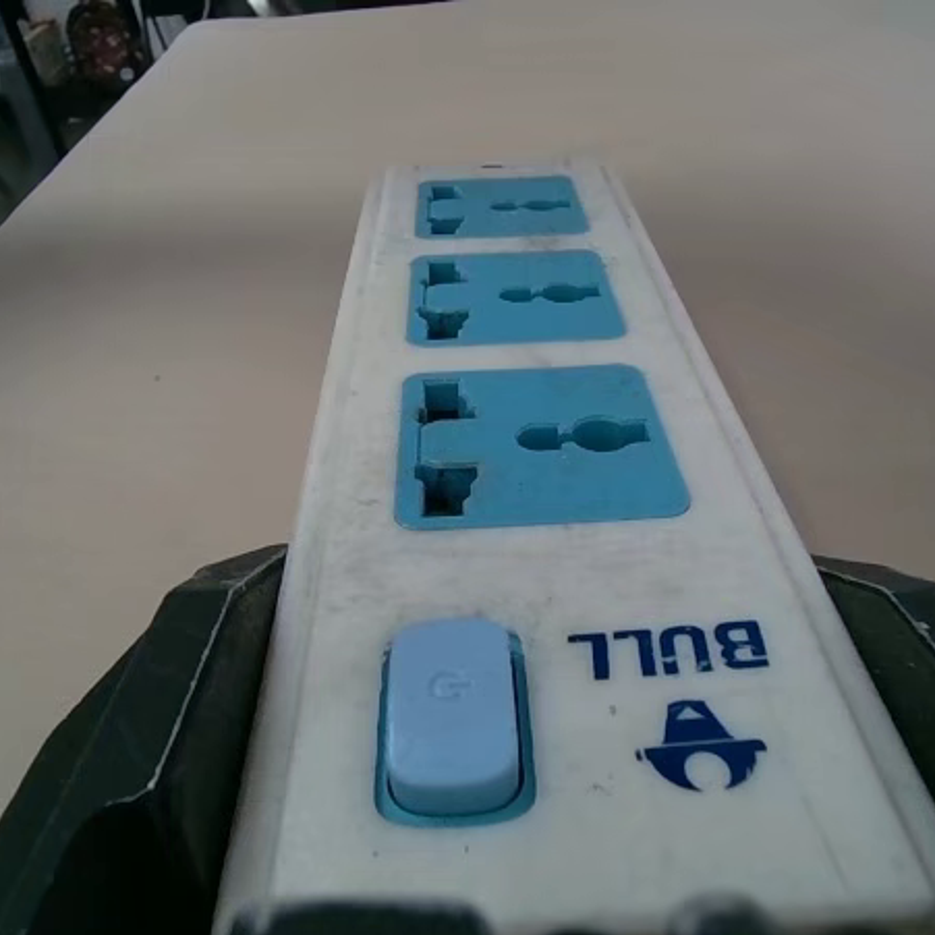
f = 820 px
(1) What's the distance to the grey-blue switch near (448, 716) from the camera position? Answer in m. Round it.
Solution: Around 0.07 meters
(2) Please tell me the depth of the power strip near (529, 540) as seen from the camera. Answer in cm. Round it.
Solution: Around 9 centimeters
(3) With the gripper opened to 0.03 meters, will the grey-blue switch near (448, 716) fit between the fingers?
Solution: Yes
